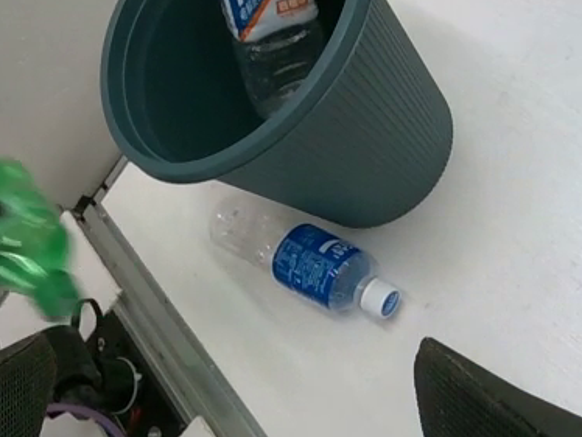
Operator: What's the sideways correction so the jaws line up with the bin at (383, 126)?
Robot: 9.4 centimetres right.
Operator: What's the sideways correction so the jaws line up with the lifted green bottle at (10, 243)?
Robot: 16.3 centimetres left.
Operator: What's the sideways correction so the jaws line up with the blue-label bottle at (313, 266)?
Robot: 5.3 centimetres right.
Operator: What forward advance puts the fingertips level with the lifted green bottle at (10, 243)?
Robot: 19.3 centimetres.
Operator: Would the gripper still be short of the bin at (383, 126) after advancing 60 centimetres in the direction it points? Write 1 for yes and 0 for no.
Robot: 0
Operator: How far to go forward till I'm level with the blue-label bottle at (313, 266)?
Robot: 26.9 centimetres.
